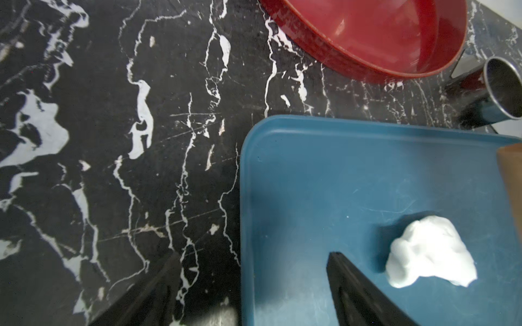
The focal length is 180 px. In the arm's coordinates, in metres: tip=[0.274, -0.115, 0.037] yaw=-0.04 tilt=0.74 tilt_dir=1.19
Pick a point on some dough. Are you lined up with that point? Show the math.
Dough: pixel (430, 251)
Where the gripper would land if lowered vertically: (244, 250)
Gap right in the picture ≈ 0.145 m
Gap up in the picture ≈ -0.007 m
Picture right, in the arm's axes = (cos(yaw), sin(yaw)) = (cos(-0.04), sin(-0.04)) = (0.999, -0.040)
Picture up, in the arm's axes = (-sin(yaw), cos(yaw)) = (0.040, 0.999)
Move = gap right × picture right + gap up × picture up = 0.145 × (0.999, -0.040) + (-0.007) × (0.040, 0.999) = (0.145, -0.013) m
New position = tip + move = (0.274, -0.115) + (0.145, -0.013) = (0.419, -0.128) m
Length of the move = √(0.145² + (-0.013)²) = 0.146 m
Lined up (within 0.02 m)? 0.146 ≥ 0.02, so no
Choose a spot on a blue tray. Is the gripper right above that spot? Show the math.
Blue tray: pixel (339, 181)
Where the gripper would land if lowered vertically: (244, 250)
Gap right in the picture ≈ 0.083 m
Gap up in the picture ≈ 0.044 m
Picture right, in the arm's axes = (cos(yaw), sin(yaw)) = (cos(-0.04), sin(-0.04)) = (0.999, -0.040)
Picture up, in the arm's axes = (-sin(yaw), cos(yaw)) = (0.040, 0.999)
Move = gap right × picture right + gap up × picture up = 0.083 × (0.999, -0.040) + 0.044 × (0.040, 0.999) = (0.085, 0.041) m
New position = tip + move = (0.274, -0.115) + (0.085, 0.041) = (0.359, -0.074) m
Length of the move = √(0.085² + 0.041²) = 0.094 m
Lined up (within 0.02 m)? 0.094 ≥ 0.02, so no
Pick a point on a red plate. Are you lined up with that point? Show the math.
Red plate: pixel (381, 41)
Where the gripper would land if lowered vertically: (244, 250)
Gap right in the picture ≈ 0.156 m
Gap up in the picture ≈ 0.194 m
Picture right, in the arm's axes = (cos(yaw), sin(yaw)) = (cos(-0.04), sin(-0.04)) = (0.999, -0.040)
Picture up, in the arm's axes = (-sin(yaw), cos(yaw)) = (0.040, 0.999)
Move = gap right × picture right + gap up × picture up = 0.156 × (0.999, -0.040) + 0.194 × (0.040, 0.999) = (0.164, 0.188) m
New position = tip + move = (0.274, -0.115) + (0.164, 0.188) = (0.438, 0.073) m
Length of the move = √(0.164² + 0.188²) = 0.249 m
Lined up (within 0.02 m)? 0.249 ≥ 0.02, so no
